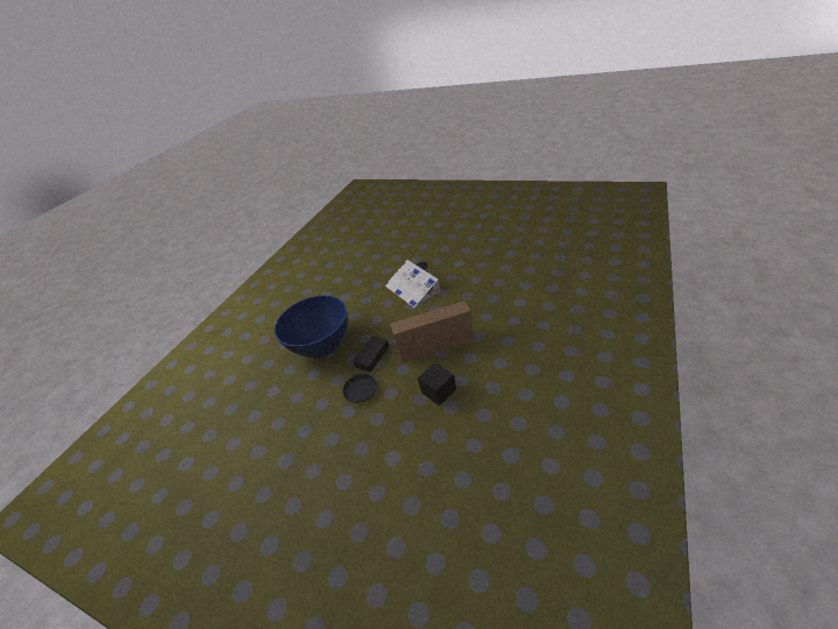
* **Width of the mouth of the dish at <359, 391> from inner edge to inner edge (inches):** 2.2
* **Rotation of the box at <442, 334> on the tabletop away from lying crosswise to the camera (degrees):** 15
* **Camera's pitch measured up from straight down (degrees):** 49
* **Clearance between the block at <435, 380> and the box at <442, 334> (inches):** 2.2
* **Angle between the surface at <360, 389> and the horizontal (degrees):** 0
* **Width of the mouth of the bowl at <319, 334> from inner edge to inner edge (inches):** 4.9
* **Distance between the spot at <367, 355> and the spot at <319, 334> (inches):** 5.2
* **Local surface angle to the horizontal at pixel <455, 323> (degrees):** 90
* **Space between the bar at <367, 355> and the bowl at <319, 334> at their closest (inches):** 1.6
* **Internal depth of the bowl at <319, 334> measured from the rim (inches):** 2.6
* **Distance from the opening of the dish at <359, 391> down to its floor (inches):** 0.3
